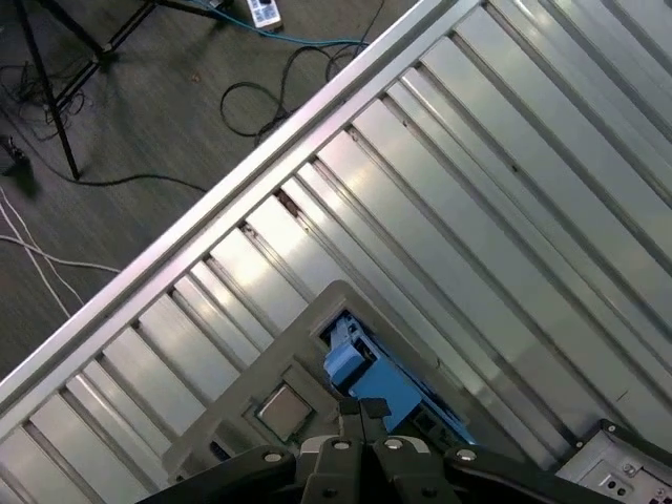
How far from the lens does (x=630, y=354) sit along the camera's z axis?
1.138 feet

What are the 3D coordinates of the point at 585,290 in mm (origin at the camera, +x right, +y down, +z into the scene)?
(212, 28, 348)

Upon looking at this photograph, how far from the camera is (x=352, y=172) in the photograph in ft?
1.147

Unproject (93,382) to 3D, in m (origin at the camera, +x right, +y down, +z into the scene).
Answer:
(-0.197, 0.104, 0.340)

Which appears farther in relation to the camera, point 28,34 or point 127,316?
point 28,34

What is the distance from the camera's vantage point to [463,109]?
354 mm

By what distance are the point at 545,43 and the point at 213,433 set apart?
41.9 cm

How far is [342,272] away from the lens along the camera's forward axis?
34.6 centimetres

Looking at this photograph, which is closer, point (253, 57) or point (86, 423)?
point (86, 423)

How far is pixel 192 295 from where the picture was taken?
0.344m

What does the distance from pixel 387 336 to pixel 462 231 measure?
10.8 cm

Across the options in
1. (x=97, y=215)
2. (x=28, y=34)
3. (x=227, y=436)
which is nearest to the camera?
(x=227, y=436)

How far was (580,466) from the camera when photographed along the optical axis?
1.082ft

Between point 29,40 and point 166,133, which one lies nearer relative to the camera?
point 29,40

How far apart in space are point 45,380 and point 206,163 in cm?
93.6

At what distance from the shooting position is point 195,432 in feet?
1.086

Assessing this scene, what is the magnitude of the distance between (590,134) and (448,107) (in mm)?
124

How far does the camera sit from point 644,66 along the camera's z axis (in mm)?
356

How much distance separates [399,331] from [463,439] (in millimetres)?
146

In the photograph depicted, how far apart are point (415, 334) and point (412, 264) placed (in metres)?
0.058

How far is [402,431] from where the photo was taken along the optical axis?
18.7 centimetres

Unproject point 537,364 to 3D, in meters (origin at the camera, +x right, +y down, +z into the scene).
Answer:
(0.170, 0.090, 0.346)

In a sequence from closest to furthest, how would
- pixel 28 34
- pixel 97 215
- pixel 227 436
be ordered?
pixel 227 436
pixel 28 34
pixel 97 215
